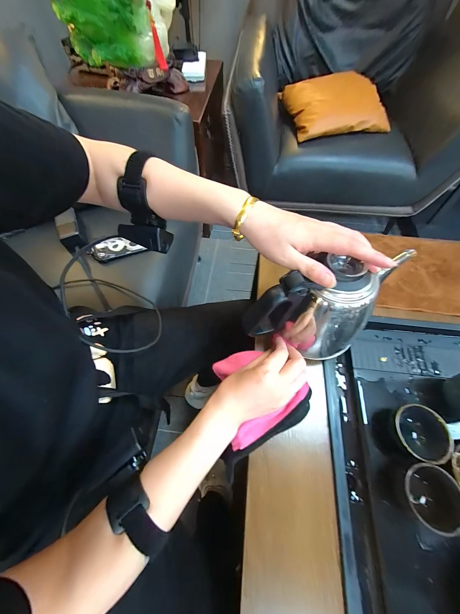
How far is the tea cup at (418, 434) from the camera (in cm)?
28.3
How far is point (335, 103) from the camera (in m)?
0.90
